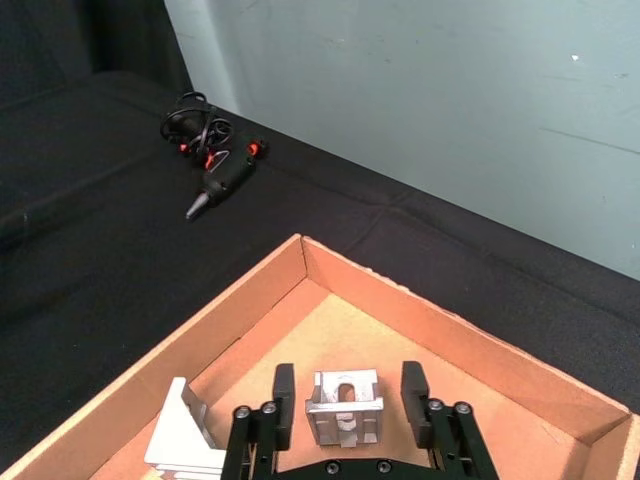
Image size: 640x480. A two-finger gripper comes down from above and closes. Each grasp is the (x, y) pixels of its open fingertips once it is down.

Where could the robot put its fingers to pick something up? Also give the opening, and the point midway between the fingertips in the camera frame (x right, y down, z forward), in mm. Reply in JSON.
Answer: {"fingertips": [[269, 419], [423, 445]], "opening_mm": 77, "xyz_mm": [12, 94, 194]}

